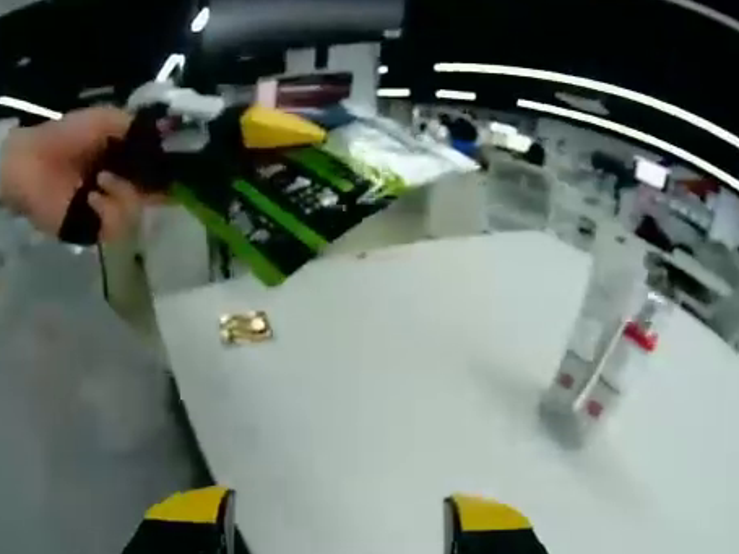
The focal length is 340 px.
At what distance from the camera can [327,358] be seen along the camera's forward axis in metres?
0.36

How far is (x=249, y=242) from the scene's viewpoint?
0.520 ft

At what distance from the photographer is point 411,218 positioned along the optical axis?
11.994 ft

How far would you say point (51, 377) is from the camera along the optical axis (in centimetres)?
26.0

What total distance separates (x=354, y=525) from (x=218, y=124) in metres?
0.28

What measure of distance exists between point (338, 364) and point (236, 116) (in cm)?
26.5

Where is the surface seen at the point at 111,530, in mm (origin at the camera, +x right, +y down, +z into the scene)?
(-184, 174, 142)

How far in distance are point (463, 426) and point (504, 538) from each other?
240mm

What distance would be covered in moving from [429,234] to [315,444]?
297.4 centimetres

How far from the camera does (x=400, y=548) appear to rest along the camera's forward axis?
0.18 m

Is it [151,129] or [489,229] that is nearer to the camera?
[151,129]

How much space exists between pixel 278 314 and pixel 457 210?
8.478 feet

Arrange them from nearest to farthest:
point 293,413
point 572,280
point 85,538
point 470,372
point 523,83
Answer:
point 85,538, point 293,413, point 470,372, point 572,280, point 523,83

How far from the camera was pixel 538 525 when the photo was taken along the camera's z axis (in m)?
0.20

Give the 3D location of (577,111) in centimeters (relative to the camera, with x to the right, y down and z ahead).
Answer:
(316.3, -264.4, 410.5)

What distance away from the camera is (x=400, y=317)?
462mm

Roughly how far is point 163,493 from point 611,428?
459mm

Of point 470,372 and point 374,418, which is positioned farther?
point 470,372

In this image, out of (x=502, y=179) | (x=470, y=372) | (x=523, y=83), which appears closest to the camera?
(x=470, y=372)

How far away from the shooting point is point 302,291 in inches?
19.73

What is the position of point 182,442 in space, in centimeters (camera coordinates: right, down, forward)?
(-16.2, 14.0, 24.2)

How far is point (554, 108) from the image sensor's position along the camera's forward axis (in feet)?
14.13
